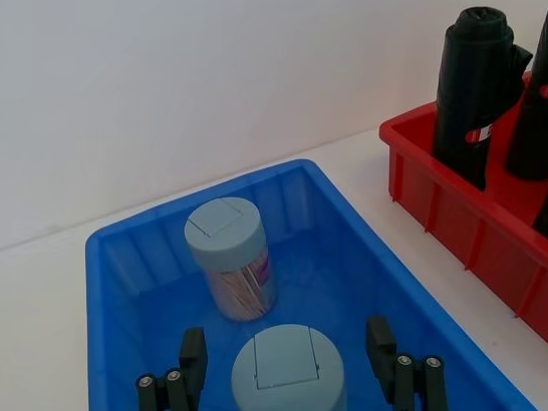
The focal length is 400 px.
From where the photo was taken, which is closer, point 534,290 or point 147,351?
point 534,290

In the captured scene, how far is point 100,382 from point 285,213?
0.598 ft

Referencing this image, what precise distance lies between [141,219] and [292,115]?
20.2cm

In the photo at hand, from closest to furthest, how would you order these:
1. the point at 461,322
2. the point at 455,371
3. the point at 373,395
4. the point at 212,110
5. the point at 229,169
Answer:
1. the point at 455,371
2. the point at 373,395
3. the point at 461,322
4. the point at 212,110
5. the point at 229,169

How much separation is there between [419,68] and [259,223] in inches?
12.00

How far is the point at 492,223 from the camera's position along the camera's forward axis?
0.791ft

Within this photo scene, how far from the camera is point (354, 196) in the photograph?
1.229 ft

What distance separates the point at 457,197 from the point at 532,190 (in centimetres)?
12.3

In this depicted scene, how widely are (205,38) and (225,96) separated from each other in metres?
0.056

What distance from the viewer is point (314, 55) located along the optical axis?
378 millimetres

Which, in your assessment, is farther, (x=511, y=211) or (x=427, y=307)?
(x=511, y=211)

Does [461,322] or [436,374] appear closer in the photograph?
[436,374]

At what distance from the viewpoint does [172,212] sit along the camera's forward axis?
0.277 meters

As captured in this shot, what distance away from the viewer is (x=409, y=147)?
0.299 m

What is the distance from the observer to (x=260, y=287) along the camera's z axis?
0.838 ft

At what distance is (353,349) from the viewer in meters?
0.257

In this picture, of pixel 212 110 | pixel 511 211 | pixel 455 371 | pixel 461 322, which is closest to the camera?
pixel 455 371

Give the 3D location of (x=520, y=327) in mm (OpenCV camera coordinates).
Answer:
(160, 79, 257)

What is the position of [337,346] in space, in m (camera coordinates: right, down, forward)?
(0.042, 0.093, 0.260)

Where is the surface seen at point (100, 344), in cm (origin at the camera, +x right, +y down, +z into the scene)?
(-8.7, 7.0, 19.6)

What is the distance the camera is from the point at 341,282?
294 millimetres

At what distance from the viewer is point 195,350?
166 millimetres

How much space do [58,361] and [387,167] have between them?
1.089ft
